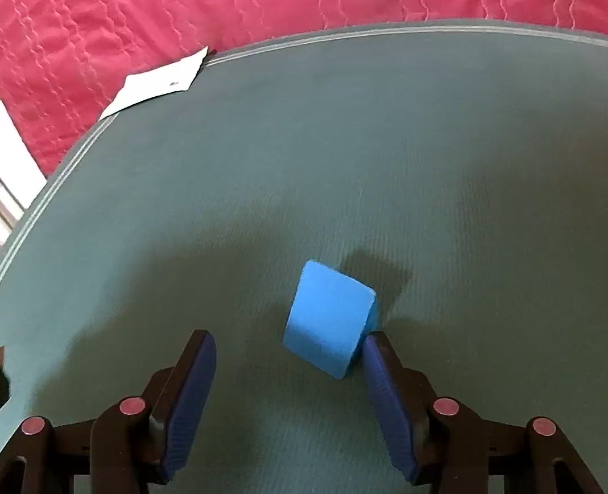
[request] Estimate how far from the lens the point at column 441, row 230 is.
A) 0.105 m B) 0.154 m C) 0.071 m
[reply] B
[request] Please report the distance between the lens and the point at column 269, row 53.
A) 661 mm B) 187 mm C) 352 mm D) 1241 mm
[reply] C
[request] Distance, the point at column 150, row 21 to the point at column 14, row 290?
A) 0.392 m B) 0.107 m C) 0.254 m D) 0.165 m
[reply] A
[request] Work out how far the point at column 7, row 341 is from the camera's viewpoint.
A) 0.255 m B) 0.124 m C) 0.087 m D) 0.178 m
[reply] D
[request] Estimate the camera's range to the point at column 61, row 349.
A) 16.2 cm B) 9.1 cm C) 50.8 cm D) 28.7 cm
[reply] A
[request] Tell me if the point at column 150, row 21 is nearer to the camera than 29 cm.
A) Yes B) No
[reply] B
